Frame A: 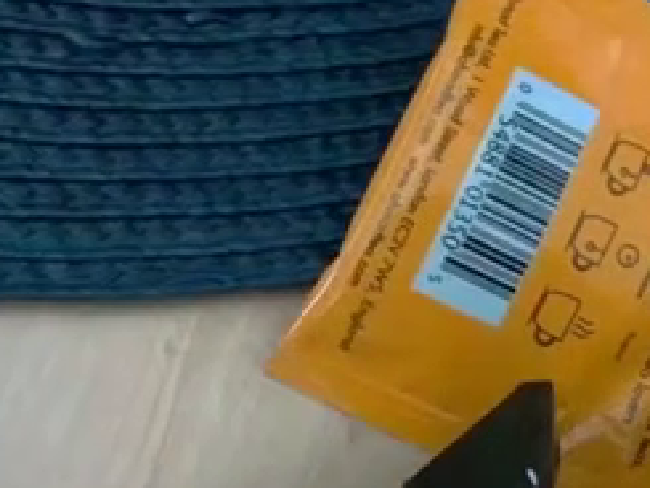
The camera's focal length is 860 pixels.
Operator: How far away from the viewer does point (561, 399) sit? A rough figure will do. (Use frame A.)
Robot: approx. 10 centimetres
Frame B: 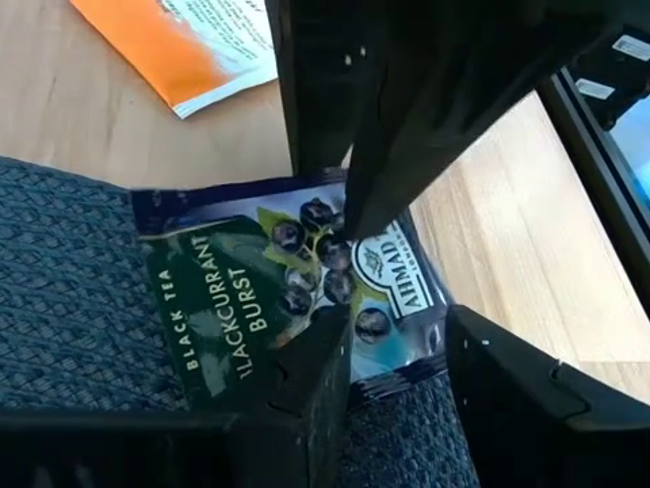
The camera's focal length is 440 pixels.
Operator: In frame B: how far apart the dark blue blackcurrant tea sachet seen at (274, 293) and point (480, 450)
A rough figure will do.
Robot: approx. 6 centimetres
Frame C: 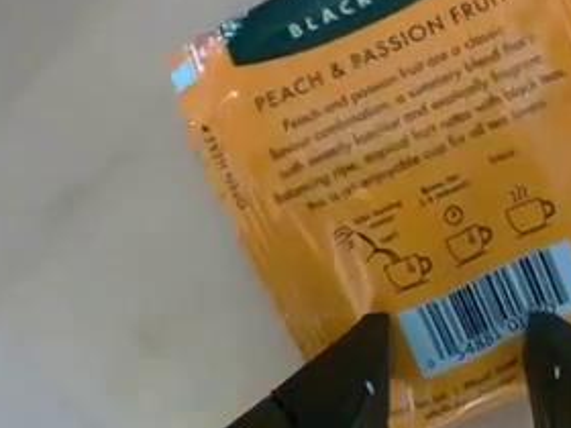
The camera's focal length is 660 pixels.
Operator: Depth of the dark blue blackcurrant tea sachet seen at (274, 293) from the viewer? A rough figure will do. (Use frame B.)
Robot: approx. 12 centimetres
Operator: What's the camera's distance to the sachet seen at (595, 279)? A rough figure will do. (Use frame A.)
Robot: approx. 10 centimetres
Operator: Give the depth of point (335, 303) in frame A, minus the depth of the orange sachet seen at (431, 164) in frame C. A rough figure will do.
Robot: 2 centimetres
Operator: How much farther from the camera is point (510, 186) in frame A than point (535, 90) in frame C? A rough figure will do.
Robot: 3 centimetres
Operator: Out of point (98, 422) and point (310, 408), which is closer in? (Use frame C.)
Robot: point (310, 408)
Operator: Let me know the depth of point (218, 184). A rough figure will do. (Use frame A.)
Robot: approx. 11 centimetres
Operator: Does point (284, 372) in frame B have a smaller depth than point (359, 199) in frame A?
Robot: yes
